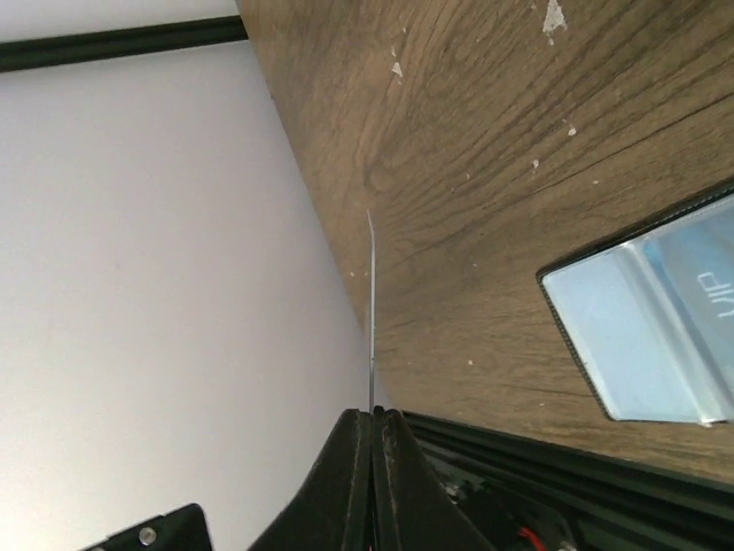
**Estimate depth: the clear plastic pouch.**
22.4 centimetres

